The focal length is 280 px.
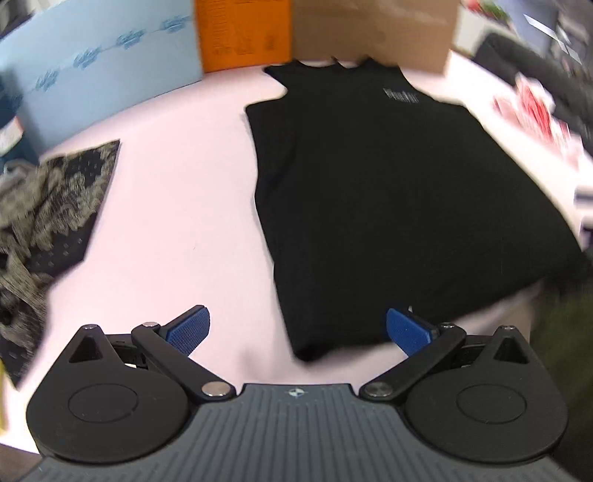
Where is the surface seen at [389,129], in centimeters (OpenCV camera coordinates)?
(12.9, -16.3, 34.7)

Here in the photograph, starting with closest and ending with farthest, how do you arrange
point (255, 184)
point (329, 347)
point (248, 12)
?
point (329, 347)
point (255, 184)
point (248, 12)

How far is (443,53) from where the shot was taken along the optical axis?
49.9 centimetres

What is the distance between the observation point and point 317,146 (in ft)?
1.047

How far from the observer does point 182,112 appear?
39.8cm

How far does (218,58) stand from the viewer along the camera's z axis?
487 mm

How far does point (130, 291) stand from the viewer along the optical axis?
21.0 cm

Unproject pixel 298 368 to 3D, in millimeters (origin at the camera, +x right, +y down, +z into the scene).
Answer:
(1, 84, 178)

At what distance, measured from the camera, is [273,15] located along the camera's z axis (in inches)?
16.77

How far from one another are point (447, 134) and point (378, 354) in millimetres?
338

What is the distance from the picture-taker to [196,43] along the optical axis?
1.346ft

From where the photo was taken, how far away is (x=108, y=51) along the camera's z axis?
0.320 m

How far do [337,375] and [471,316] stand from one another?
12.3 centimetres

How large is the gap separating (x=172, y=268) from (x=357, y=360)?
0.170 metres

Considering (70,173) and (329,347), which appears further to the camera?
(70,173)

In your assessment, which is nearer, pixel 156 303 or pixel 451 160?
pixel 156 303

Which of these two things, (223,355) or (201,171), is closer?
(223,355)

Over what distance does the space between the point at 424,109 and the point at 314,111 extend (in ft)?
0.632

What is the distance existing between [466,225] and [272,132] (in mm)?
259

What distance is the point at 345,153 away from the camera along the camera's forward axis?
0.311 metres

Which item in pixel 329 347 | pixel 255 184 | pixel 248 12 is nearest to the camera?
pixel 329 347

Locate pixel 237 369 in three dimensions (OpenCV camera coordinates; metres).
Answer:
(-0.042, 0.087, 0.177)

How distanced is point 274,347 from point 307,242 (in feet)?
0.303
